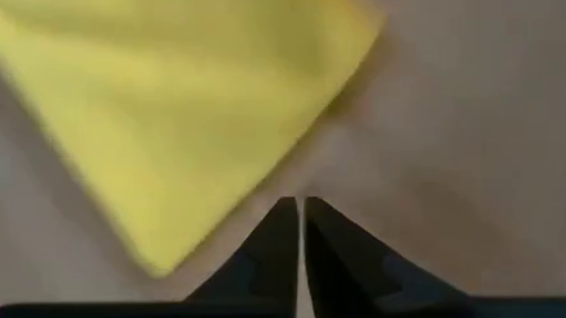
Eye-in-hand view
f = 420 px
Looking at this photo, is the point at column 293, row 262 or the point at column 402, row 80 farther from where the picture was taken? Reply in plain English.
Between the point at column 293, row 262 and the point at column 402, row 80, the one lying at greater depth is the point at column 402, row 80.
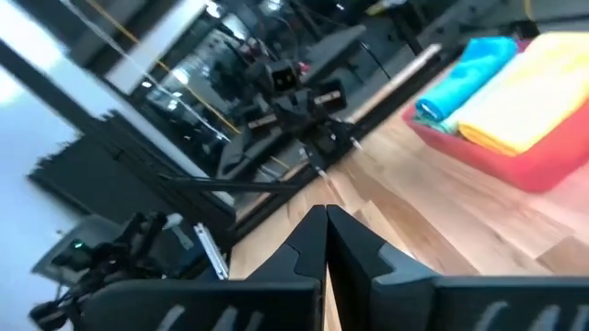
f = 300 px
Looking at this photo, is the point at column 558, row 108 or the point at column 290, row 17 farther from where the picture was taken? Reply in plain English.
Between the point at column 558, row 108 and the point at column 290, row 17, the one lying at greater depth is the point at column 290, row 17.
